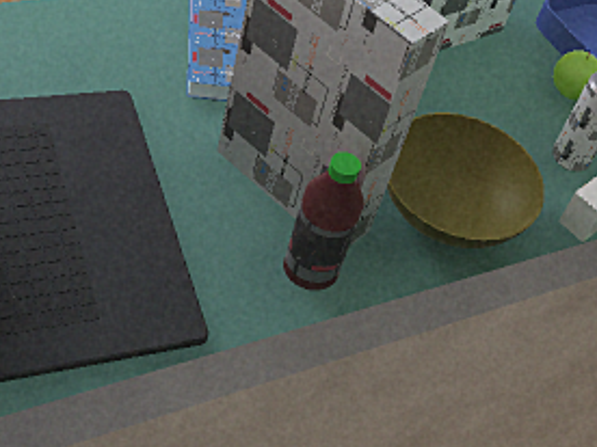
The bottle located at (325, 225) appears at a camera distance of four feet.
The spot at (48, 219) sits four feet from the camera.
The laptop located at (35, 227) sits four feet from the camera.
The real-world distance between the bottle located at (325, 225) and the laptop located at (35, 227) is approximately one foot.
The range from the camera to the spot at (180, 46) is five feet.
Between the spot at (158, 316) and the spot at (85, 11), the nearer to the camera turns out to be the spot at (158, 316).
